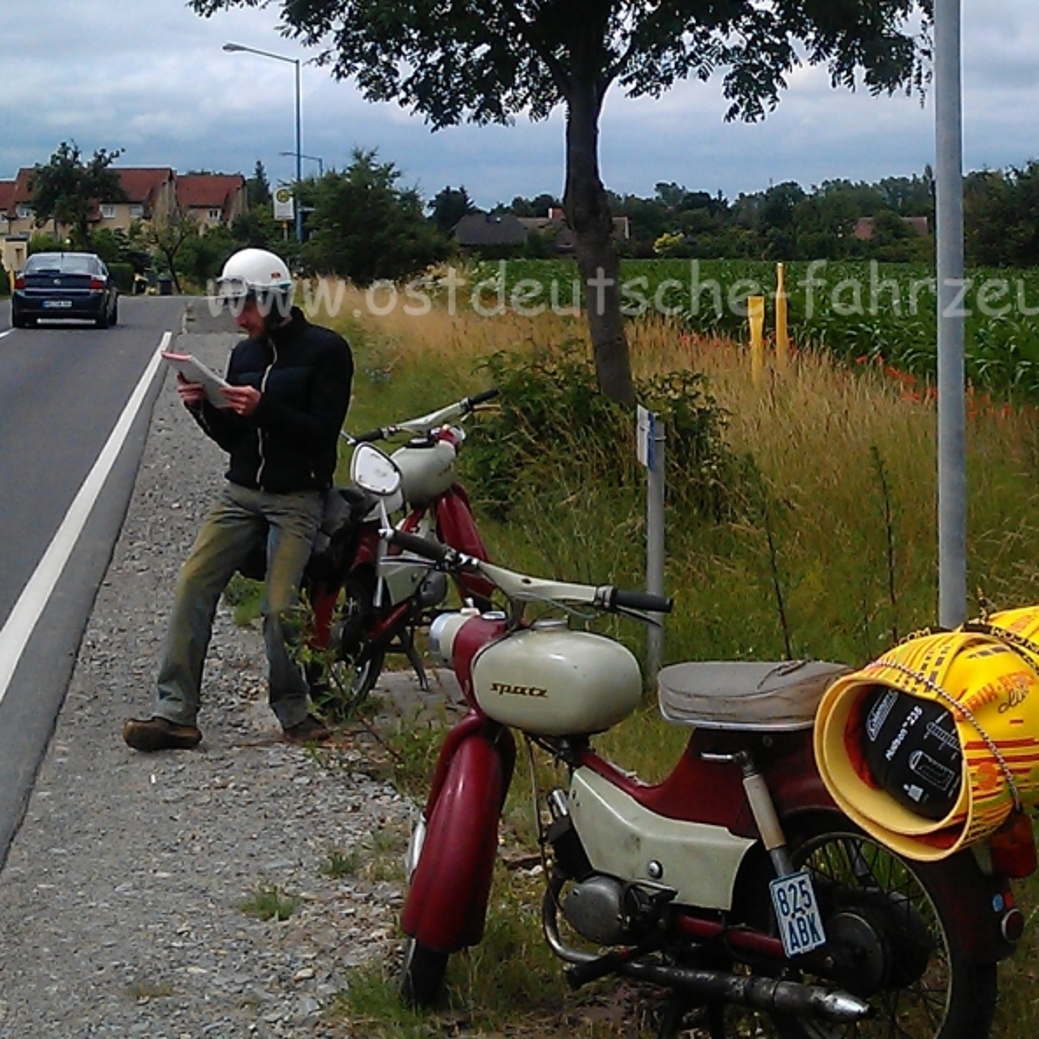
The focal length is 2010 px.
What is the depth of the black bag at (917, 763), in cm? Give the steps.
Opposite edges: (910, 694), (911, 810)
Physical size ≈ 20.9 cm
Apparent size = √((911 − 910)² + (810 − 694)²) = 116 px
Distance from the camera = focal length × physical size ÷ apparent size = 2010 × 20.9 ÷ 116 = 362.1 cm
